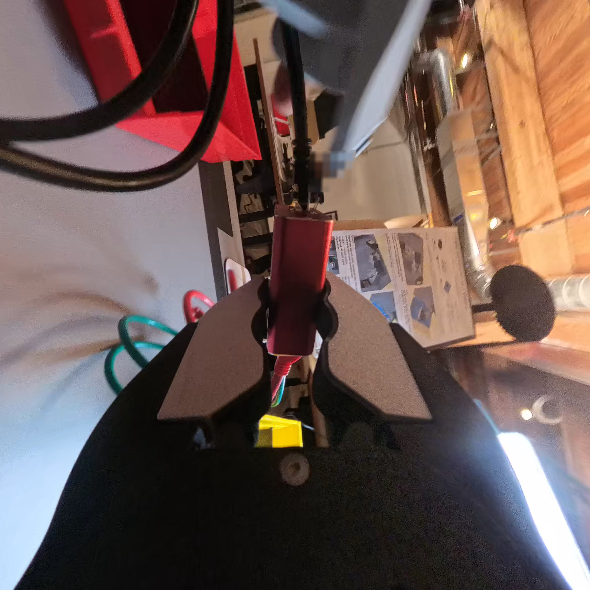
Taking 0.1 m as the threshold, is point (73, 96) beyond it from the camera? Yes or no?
Yes
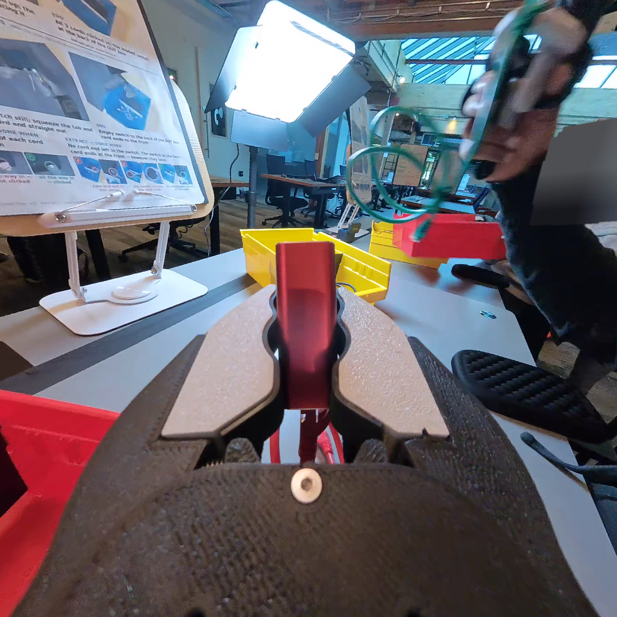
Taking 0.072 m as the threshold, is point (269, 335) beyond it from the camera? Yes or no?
Yes
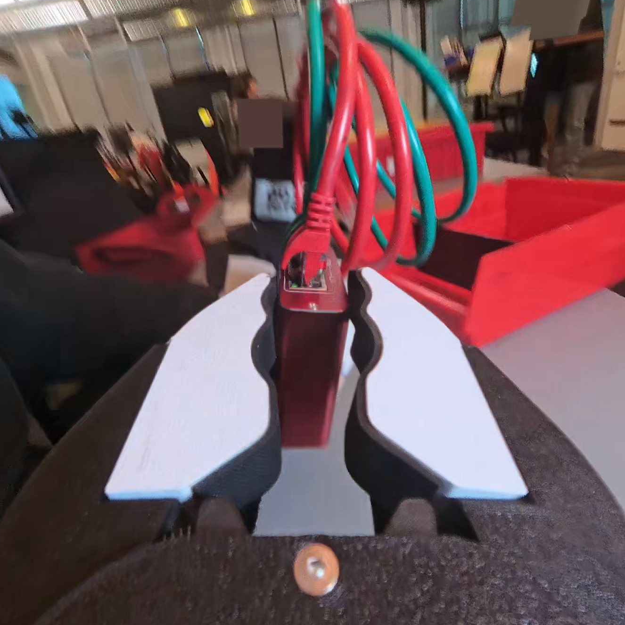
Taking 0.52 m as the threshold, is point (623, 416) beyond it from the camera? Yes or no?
No
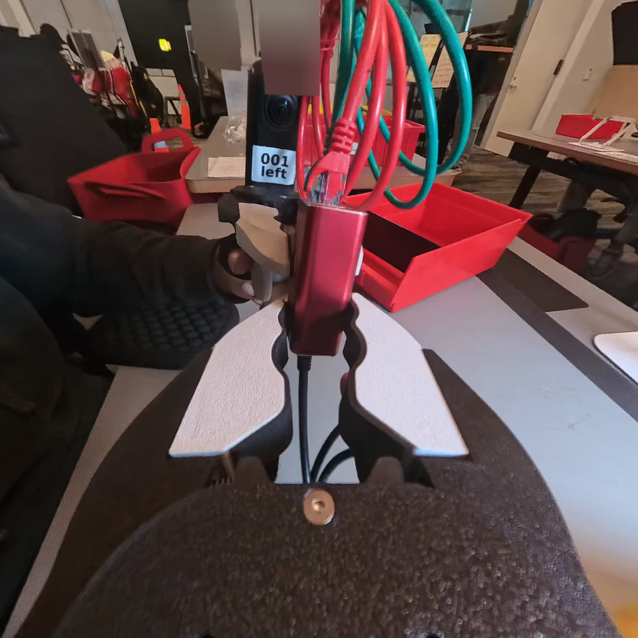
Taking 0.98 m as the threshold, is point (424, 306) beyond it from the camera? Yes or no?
No
